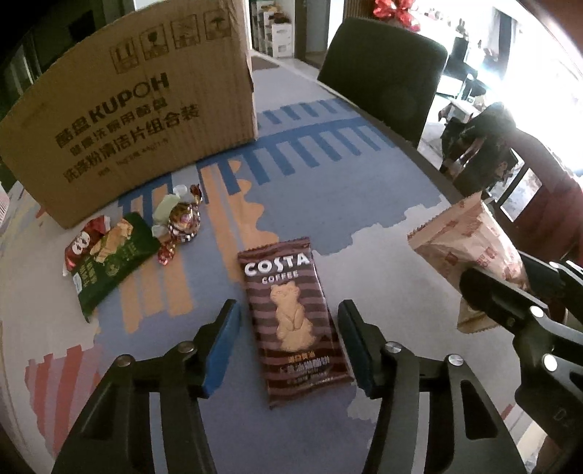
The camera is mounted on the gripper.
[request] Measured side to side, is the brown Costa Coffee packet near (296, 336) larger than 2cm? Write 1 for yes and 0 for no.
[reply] 1
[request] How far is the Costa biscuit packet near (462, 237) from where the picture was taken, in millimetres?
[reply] 90mm
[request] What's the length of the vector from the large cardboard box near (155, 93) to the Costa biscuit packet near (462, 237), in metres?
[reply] 0.210m
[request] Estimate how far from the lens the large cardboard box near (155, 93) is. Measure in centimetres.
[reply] 10.7cm
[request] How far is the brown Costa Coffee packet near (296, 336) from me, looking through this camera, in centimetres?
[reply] 10.8cm
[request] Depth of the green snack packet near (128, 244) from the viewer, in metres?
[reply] 0.134m
